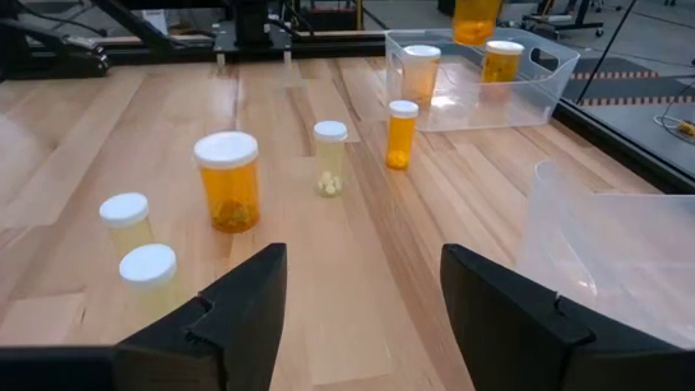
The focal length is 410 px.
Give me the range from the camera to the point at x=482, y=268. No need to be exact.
The depth is 0.09m.

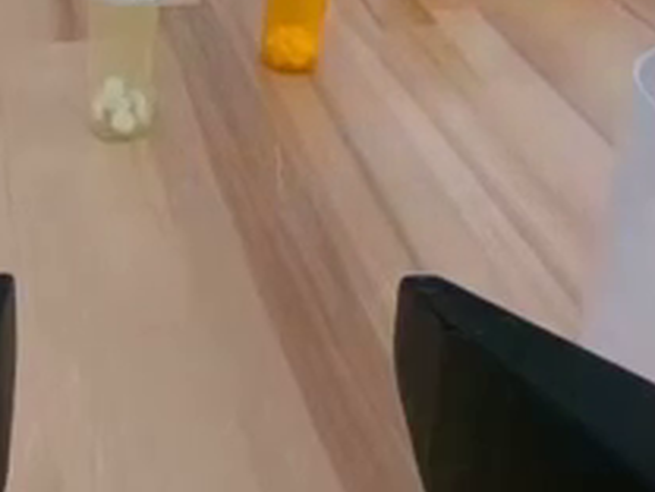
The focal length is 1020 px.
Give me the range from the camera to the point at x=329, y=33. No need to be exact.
The depth is 0.44m.

